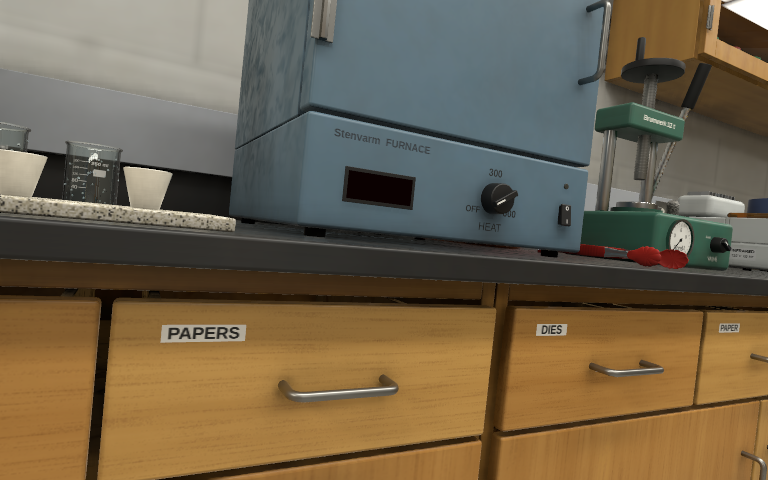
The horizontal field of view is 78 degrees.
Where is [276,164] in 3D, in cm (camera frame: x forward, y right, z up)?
(58.6, -13.2, 9.2)

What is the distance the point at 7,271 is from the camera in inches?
13.59

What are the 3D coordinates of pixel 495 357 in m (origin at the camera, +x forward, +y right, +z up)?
(0.562, 0.131, -0.138)

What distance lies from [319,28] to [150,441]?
406mm

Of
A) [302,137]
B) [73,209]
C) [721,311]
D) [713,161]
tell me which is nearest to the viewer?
[73,209]

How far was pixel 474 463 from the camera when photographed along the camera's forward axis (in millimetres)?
531

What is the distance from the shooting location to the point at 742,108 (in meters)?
1.788

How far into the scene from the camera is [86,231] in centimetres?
32.6

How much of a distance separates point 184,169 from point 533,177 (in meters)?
0.738

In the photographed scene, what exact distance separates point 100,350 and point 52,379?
366 millimetres

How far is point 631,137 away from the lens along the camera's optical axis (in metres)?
1.050

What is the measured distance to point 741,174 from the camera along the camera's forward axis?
6.850ft

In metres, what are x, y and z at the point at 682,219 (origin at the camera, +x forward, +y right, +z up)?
(0.913, 0.569, 0.039)

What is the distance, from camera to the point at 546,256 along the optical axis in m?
0.690

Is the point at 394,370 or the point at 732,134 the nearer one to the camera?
the point at 394,370

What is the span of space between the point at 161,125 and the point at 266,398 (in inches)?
30.66

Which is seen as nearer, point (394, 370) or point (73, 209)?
point (73, 209)

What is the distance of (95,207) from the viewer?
0.366 m

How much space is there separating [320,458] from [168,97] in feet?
2.886

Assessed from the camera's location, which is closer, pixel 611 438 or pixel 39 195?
pixel 611 438

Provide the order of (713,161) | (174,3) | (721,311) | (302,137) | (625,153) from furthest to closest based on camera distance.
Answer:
(713,161) > (625,153) > (174,3) > (721,311) > (302,137)

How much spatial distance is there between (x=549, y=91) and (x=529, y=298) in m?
0.278

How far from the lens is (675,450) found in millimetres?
706
